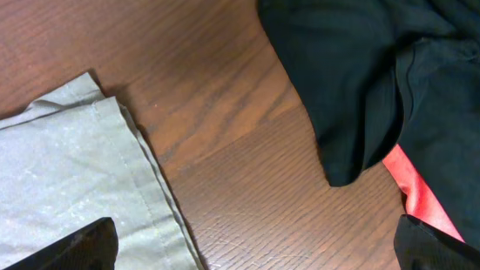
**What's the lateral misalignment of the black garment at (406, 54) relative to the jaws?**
It comes to 127 millimeters to the right.

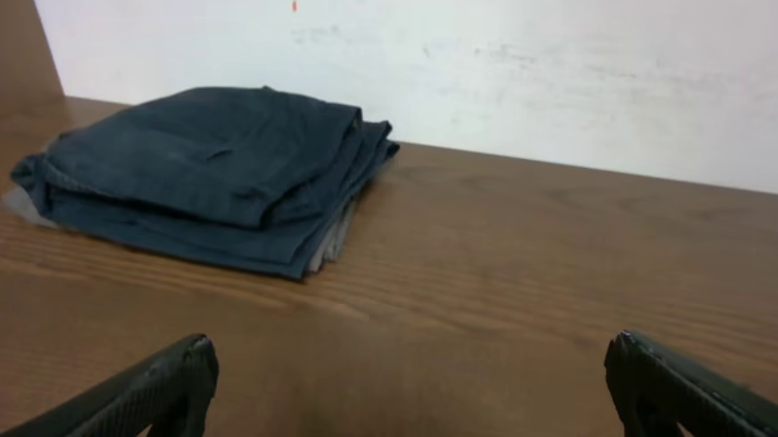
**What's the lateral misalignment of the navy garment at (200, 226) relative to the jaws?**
It comes to 177 millimeters to the left.

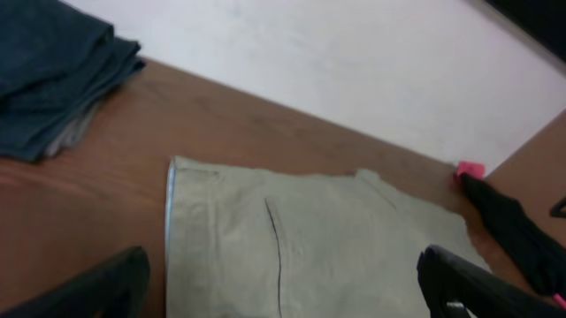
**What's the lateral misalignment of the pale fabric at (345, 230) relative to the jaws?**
It comes to 87 millimeters to the right.

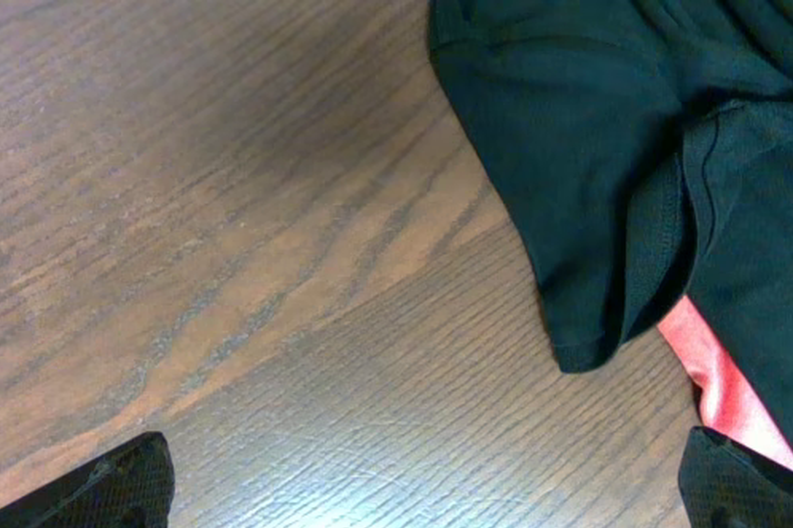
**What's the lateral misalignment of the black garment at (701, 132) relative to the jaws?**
It comes to 127 millimeters to the right.

